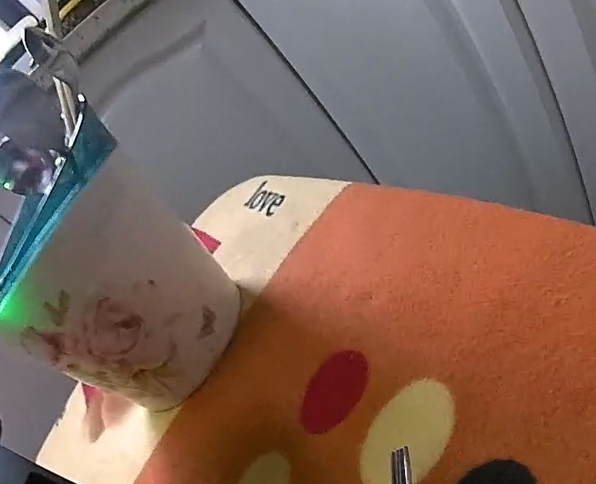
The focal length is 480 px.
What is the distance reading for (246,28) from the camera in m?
0.727

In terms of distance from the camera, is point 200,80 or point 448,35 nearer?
point 448,35

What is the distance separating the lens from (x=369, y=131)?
0.783 m

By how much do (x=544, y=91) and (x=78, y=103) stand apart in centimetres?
42.6

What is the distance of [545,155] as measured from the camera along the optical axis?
1.661 feet

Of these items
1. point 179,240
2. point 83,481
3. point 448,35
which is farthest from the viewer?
point 448,35

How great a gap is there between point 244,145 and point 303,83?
0.148 meters

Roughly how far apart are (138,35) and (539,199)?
2.027ft

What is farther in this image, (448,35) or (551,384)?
(448,35)

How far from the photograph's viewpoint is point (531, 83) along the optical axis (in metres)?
0.439

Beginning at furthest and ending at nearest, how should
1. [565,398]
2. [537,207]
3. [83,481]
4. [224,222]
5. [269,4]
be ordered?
[269,4] → [537,207] → [224,222] → [83,481] → [565,398]

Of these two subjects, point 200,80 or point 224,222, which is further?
point 200,80

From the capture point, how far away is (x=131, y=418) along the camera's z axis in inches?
10.53

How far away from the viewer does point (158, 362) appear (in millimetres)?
221

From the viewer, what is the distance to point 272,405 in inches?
7.50

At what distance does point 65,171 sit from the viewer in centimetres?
18.4

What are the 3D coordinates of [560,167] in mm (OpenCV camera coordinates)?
(299, -107, 501)

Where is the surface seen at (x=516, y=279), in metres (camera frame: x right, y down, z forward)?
(0.076, 0.011, 0.156)

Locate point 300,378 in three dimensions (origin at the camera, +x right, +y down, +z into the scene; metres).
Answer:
(0.001, 0.056, 0.190)

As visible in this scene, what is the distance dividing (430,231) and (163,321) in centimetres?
12.8

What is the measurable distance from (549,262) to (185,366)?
0.174m

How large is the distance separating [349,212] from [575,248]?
0.417 ft

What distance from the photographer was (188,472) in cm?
19.8
